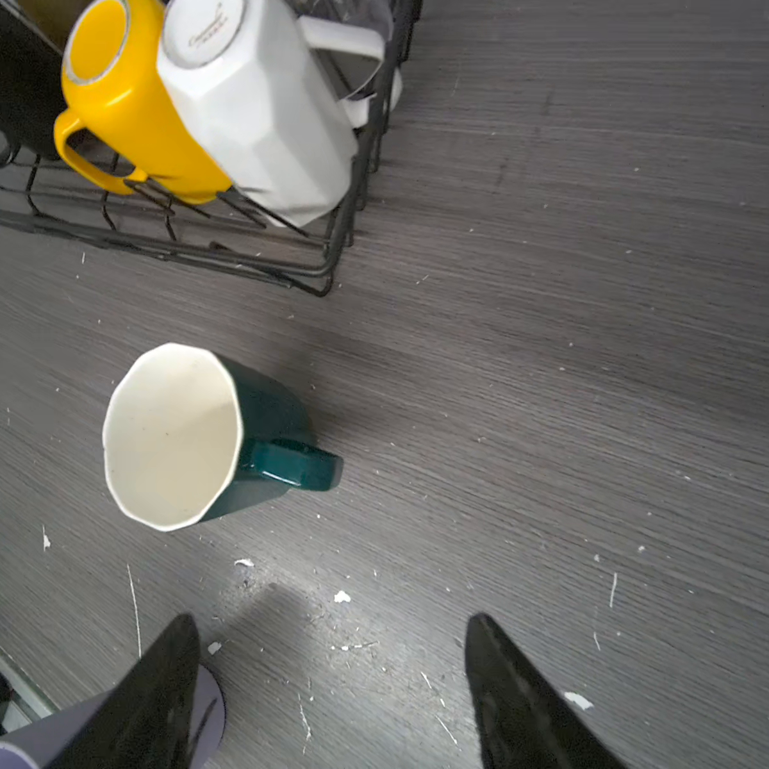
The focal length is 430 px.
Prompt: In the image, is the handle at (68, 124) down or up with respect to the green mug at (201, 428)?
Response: up

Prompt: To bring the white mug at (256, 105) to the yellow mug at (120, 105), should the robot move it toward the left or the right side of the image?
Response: left

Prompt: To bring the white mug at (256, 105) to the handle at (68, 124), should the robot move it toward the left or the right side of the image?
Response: left

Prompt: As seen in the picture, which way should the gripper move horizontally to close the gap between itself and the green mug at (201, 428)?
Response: left

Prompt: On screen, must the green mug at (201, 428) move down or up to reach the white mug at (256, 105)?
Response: up

